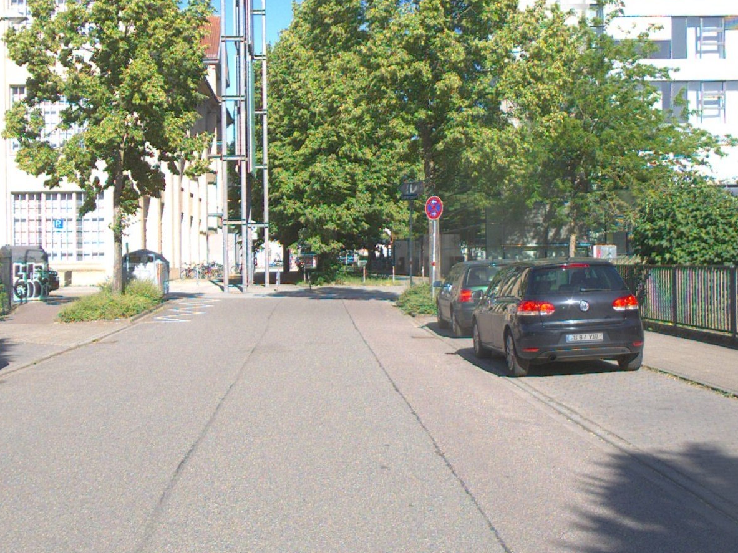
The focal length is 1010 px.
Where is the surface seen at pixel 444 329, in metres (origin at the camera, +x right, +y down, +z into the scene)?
(1.65, 1.10, 22.09)

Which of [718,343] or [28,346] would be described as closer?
[718,343]

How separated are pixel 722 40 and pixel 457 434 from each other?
50157mm

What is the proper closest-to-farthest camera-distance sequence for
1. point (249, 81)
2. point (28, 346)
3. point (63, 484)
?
point (63, 484)
point (28, 346)
point (249, 81)

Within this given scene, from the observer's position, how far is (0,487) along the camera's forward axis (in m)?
7.04

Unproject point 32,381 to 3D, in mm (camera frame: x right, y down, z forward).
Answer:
(-4531, 1354, 13445)

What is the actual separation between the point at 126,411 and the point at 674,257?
12379mm

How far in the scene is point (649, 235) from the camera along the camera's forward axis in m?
20.3

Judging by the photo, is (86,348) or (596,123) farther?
(596,123)

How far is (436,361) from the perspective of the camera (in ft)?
50.6

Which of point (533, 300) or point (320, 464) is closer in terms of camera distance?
point (320, 464)

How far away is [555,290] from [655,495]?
6.35 metres

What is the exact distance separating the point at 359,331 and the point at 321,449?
13470 millimetres

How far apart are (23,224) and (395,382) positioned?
43203 millimetres

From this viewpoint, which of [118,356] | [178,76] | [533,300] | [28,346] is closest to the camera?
[533,300]

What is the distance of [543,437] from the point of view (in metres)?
8.81

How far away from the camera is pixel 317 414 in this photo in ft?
33.0

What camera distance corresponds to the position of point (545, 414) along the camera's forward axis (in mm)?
10331

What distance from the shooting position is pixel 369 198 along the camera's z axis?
162 ft

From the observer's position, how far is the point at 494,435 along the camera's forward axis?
8977 millimetres

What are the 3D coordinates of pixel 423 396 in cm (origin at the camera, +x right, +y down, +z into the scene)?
(61, 129, 1143)

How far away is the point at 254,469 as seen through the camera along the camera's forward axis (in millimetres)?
7420

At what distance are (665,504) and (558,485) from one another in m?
0.75
